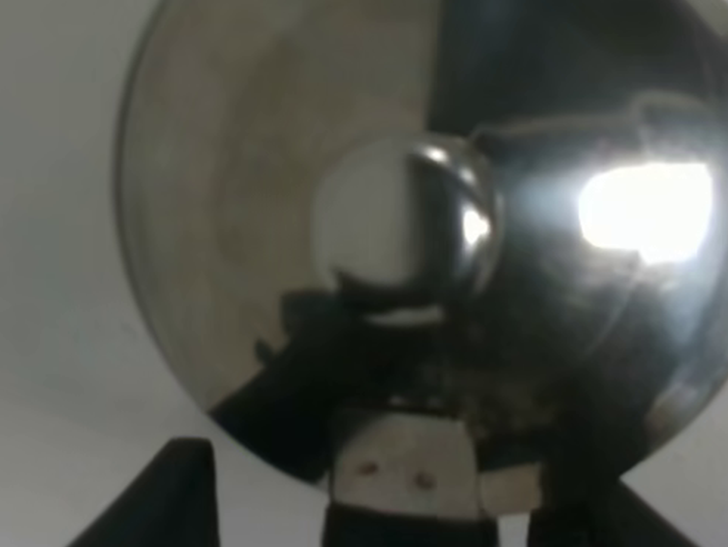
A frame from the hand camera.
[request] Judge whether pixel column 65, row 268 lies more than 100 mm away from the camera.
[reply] yes
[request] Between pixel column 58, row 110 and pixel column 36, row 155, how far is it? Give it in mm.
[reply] About 13 mm, straight-line.
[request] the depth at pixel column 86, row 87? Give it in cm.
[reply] 21.3 cm or so.
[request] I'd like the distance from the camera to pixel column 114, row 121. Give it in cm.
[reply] It's roughly 21.3 cm from the lens.
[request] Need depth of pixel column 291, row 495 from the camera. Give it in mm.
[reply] About 214 mm from the camera.
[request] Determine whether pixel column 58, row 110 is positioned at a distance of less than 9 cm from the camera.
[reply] no
